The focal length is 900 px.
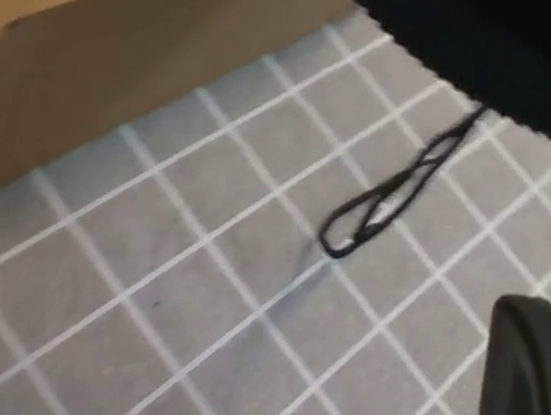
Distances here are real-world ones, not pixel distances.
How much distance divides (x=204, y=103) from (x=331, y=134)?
0.230 feet

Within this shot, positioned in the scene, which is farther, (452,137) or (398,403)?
(452,137)

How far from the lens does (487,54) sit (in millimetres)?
227

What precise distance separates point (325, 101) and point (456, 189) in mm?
83

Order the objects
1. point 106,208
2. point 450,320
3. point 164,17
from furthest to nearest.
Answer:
point 450,320 → point 106,208 → point 164,17

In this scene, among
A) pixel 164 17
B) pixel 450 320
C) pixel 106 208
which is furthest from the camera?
pixel 450 320

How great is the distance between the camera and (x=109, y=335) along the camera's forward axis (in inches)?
14.01

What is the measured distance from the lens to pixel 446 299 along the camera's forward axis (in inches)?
17.46

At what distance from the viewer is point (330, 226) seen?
1.414 ft

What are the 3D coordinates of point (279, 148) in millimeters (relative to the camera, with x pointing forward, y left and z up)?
(438, -2, 29)

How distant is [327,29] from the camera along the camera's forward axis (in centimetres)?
49.0

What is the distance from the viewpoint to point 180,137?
0.414 m

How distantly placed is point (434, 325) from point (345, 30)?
16.9 centimetres

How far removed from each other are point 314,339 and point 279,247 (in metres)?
0.044

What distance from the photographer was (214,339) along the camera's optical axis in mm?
377

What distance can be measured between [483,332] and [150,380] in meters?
0.174

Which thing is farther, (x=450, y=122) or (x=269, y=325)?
(x=450, y=122)

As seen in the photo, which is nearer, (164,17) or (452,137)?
(164,17)

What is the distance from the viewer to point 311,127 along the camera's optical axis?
454 millimetres

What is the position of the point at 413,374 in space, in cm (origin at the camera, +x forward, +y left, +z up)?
(41.5, -6.2, -7.5)

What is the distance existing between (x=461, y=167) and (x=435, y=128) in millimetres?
25

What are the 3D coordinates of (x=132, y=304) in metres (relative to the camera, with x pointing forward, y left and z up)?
(0.367, 0.058, -0.040)

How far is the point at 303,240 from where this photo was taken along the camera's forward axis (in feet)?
1.378
